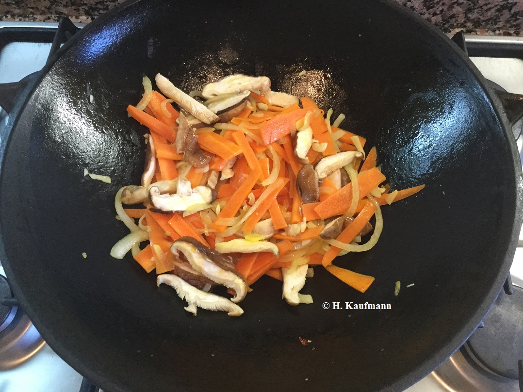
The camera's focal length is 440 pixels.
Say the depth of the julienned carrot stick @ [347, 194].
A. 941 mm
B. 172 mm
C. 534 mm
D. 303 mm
D
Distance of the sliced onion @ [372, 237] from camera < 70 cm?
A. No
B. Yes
B
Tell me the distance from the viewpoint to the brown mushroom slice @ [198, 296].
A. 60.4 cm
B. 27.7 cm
B
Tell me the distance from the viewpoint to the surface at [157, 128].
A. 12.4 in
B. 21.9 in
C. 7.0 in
A
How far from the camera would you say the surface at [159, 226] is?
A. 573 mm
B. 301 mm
B
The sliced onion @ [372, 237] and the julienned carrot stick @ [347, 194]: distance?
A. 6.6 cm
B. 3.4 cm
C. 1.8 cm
B
